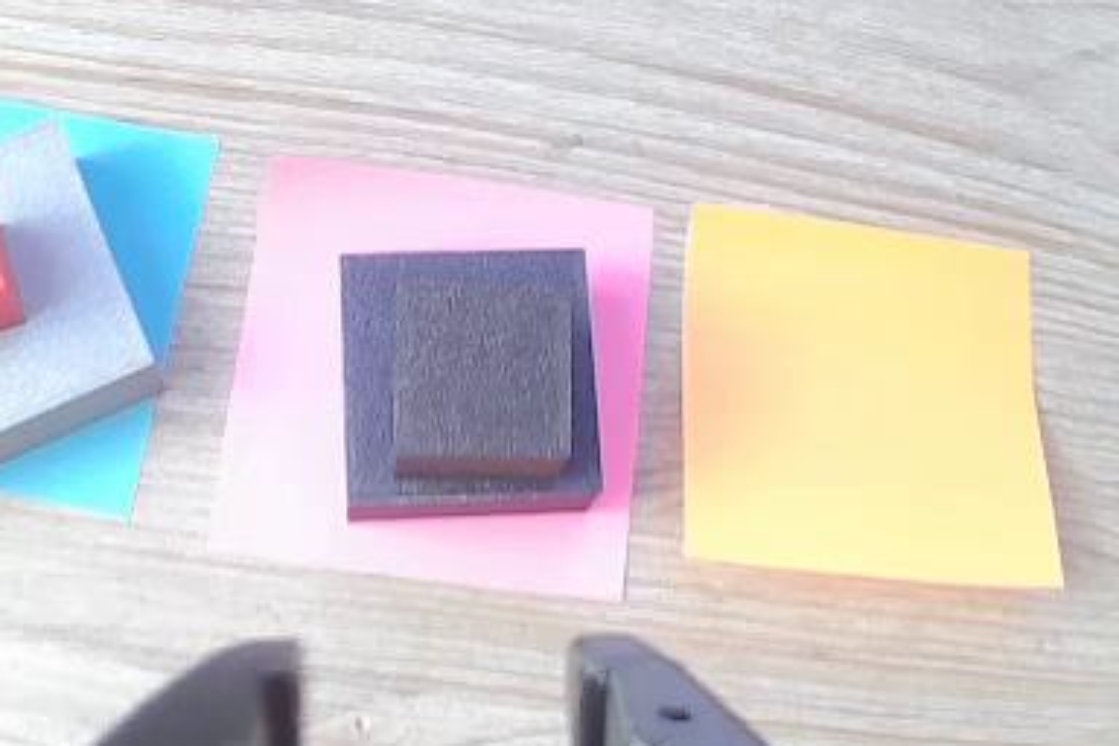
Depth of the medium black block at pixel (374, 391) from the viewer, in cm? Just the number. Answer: 31.9
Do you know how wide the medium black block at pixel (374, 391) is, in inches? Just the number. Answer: 2.4
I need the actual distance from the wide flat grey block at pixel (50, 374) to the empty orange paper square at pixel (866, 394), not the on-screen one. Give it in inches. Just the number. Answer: 8.4
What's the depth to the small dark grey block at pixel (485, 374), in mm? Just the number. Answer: 312
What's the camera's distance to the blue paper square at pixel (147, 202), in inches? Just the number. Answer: 14.2
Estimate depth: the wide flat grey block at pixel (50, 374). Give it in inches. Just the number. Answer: 12.5
